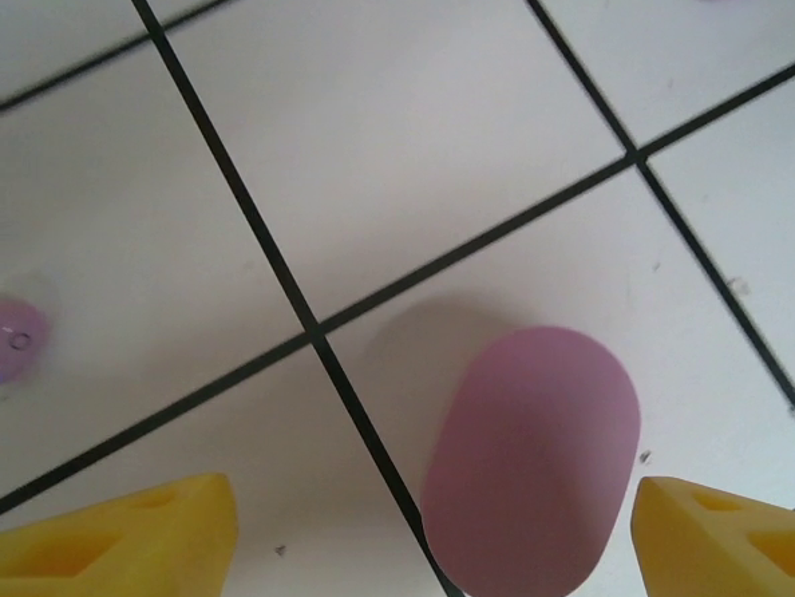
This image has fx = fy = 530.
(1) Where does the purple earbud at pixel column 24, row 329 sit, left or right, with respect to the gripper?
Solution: Left
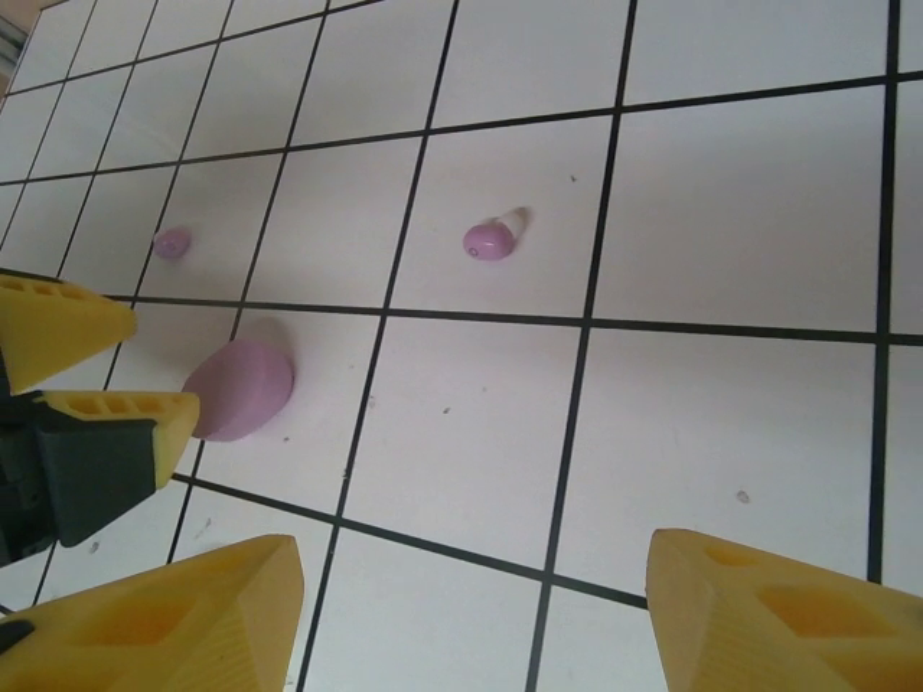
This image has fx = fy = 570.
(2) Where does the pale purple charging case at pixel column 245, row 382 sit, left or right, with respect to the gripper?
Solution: Left
